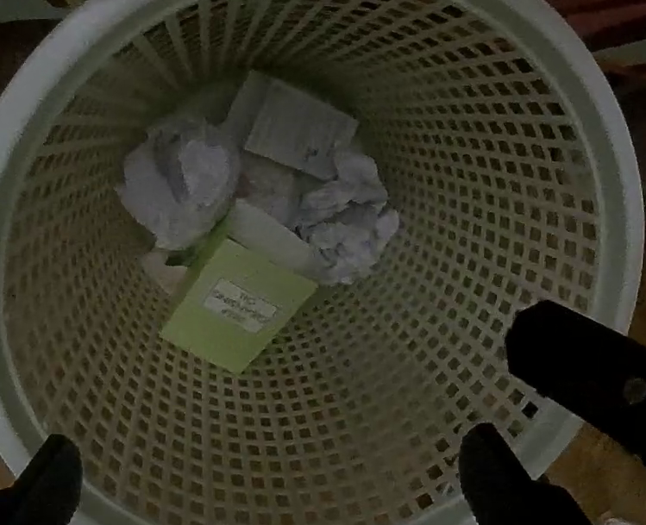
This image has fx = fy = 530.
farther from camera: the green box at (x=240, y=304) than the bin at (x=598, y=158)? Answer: yes
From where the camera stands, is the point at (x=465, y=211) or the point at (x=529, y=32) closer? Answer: point at (x=529, y=32)
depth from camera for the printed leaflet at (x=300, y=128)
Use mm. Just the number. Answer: 311
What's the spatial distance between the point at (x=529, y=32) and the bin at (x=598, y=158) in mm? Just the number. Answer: 57
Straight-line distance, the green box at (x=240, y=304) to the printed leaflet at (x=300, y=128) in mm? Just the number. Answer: 112
